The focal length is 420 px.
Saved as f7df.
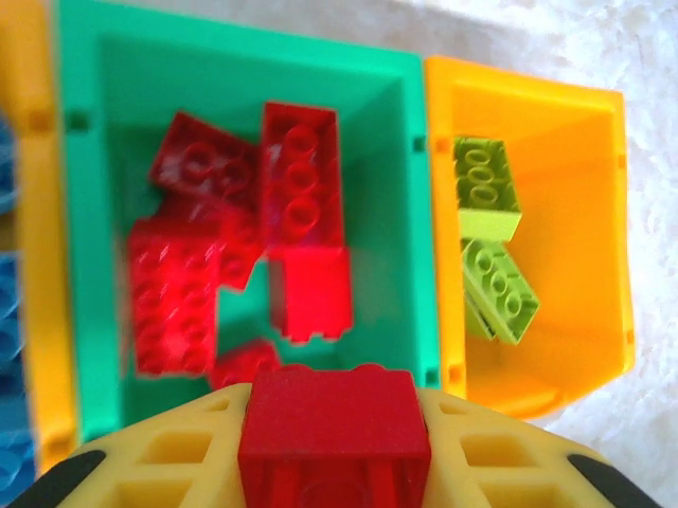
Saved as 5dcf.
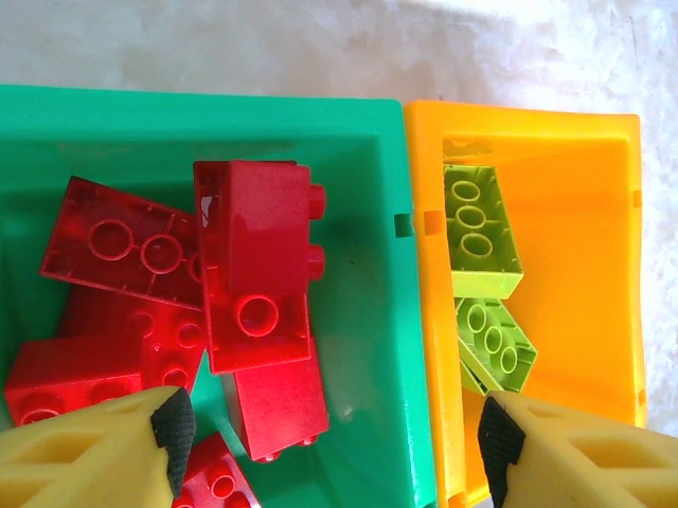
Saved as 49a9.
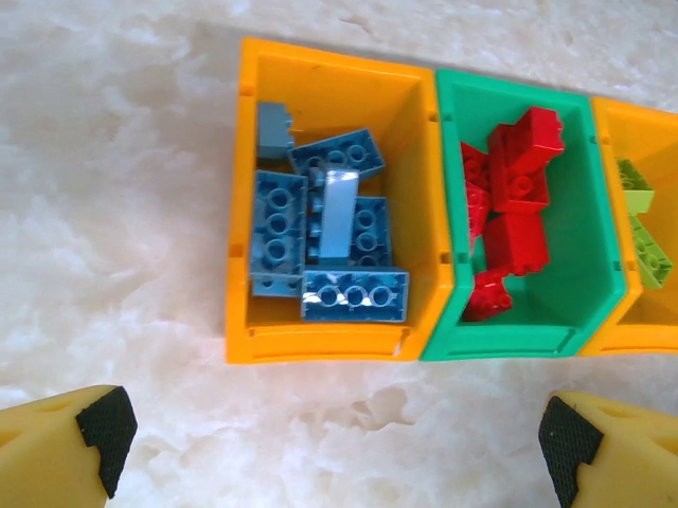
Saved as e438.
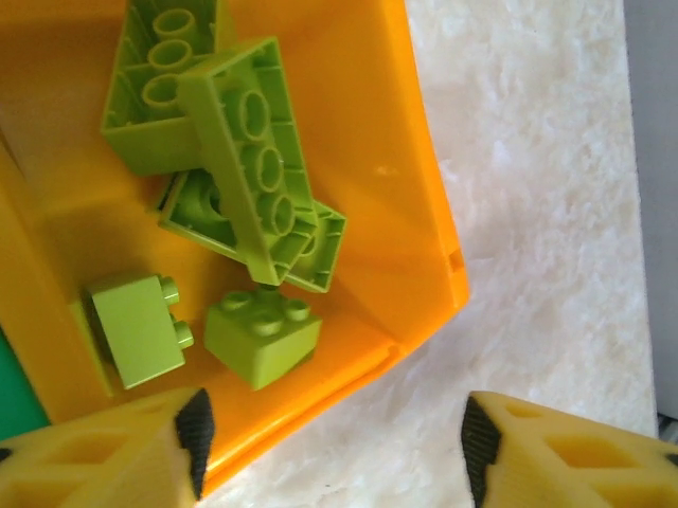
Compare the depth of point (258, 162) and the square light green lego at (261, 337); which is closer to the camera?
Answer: point (258, 162)
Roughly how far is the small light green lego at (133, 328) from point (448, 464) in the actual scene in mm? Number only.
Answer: 227
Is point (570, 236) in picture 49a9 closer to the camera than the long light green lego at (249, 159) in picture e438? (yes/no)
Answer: no
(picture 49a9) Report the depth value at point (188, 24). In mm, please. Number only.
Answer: 312
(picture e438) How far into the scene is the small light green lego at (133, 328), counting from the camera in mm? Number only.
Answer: 126
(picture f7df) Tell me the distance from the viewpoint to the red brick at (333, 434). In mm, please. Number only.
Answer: 69
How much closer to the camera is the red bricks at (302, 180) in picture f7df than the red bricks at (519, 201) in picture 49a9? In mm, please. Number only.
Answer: 119
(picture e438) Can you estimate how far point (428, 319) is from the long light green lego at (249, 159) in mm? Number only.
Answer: 85
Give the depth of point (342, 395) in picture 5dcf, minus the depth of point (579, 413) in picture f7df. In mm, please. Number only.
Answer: -155
